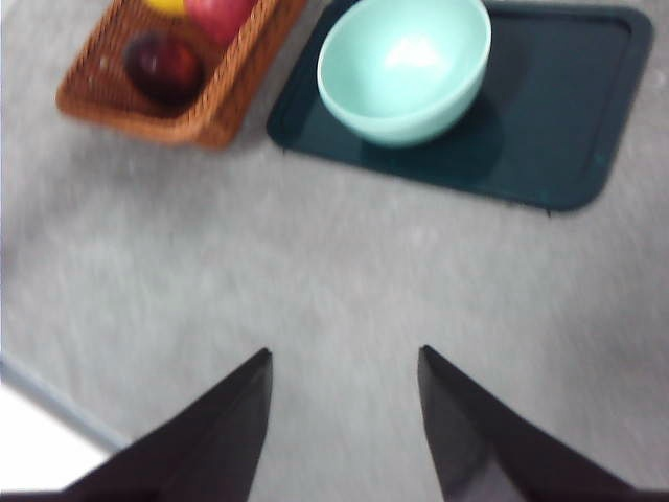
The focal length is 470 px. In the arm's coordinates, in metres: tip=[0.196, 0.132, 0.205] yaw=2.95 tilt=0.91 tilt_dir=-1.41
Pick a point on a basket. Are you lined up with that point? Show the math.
Basket: pixel (157, 110)
Going straight down, the gripper lands at: (467, 431)
Error right in the image ≈ -0.268 m
Error up in the image ≈ 0.304 m
Image right, in the arm's axes = (cos(yaw), sin(yaw)) = (cos(2.95), sin(2.95)) = (-0.982, 0.190)
Image up, in the arm's axes = (-sin(yaw), cos(yaw)) = (-0.190, -0.982)
Move = error right × image right + error up × image up = -0.268 × (-0.982, 0.190) + 0.304 × (-0.190, -0.982) = (0.205, -0.349) m
Target = tip + move = (0.196, 0.132) + (0.205, -0.349) = (0.401, -0.217) m
Length of the move = √(0.205² + (-0.349)²) = 0.405 m
Lined up (within 0.02 m)? 0.405 ≥ 0.02, so no
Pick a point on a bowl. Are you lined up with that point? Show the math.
Bowl: pixel (407, 65)
Going straight down, the gripper lands at: (467, 431)
Error right in the image ≈ -0.015 m
Error up in the image ≈ 0.273 m
Image right, in the arm's axes = (cos(yaw), sin(yaw)) = (cos(2.95), sin(2.95)) = (-0.982, 0.190)
Image up, in the arm's axes = (-sin(yaw), cos(yaw)) = (-0.190, -0.982)
Move = error right × image right + error up × image up = -0.015 × (-0.982, 0.190) + 0.273 × (-0.190, -0.982) = (-0.037, -0.271) m
Target = tip + move = (0.196, 0.132) + (-0.037, -0.271) = (0.159, -0.139) m
Length of the move = √((-0.037)² + (-0.271)²) = 0.274 m
Lined up (within 0.02 m)? 0.274 ≥ 0.02, so no
